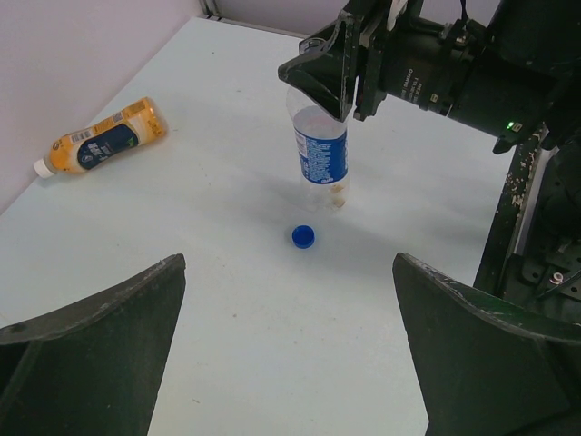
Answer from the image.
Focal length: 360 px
Q: As pictured, is the blue cap @ x=303, y=235 to the right or the left of the gripper fingers?
A: right
Q: gripper needs to avoid the blue label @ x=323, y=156 — move left or right?
A: left
Q: Down or up in the picture: which way must the blue label go to end up at the blue cap @ x=303, y=235?
A: down
